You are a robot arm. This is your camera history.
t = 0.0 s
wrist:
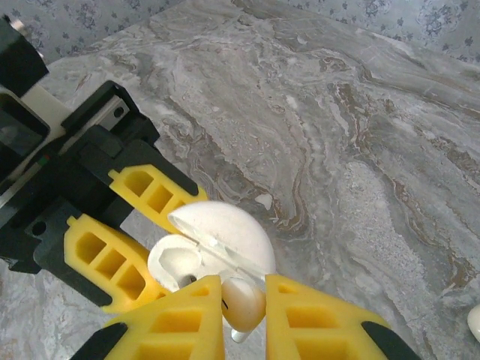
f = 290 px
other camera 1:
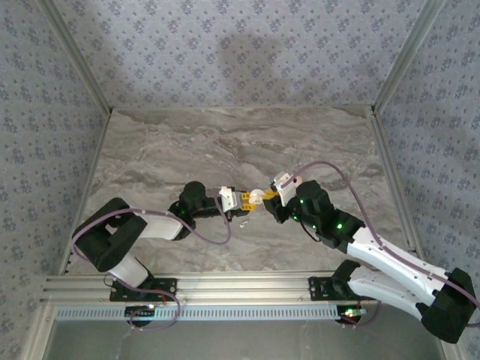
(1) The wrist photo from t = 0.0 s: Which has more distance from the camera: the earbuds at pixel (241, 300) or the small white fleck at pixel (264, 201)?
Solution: the small white fleck
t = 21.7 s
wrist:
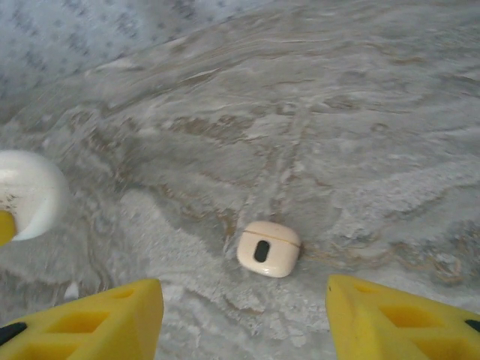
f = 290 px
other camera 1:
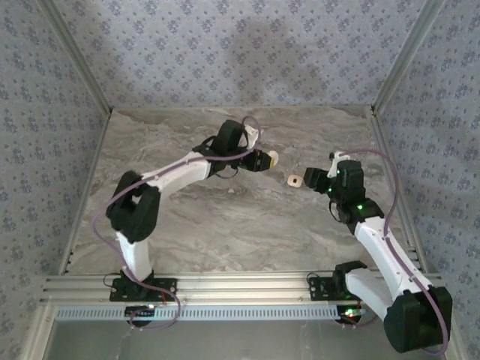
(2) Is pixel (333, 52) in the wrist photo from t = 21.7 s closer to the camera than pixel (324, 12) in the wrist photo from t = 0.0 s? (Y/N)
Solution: Y
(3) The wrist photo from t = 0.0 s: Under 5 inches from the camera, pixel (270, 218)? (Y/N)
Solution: N
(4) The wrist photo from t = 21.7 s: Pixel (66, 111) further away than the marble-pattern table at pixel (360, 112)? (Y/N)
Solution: Y
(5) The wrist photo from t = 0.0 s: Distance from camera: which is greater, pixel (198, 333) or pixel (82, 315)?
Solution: pixel (82, 315)
